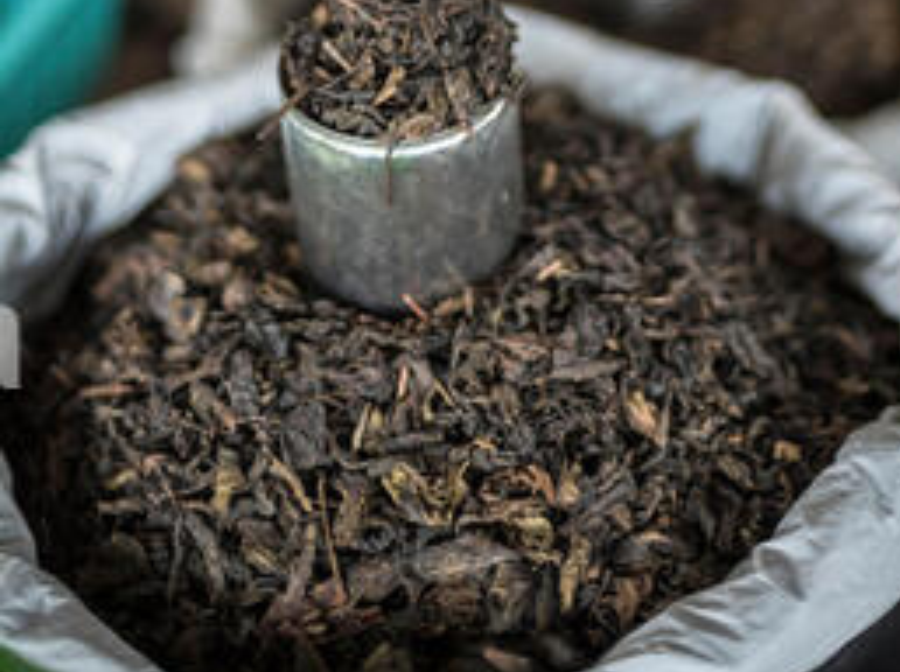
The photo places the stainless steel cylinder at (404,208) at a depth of 99.9 centimeters.
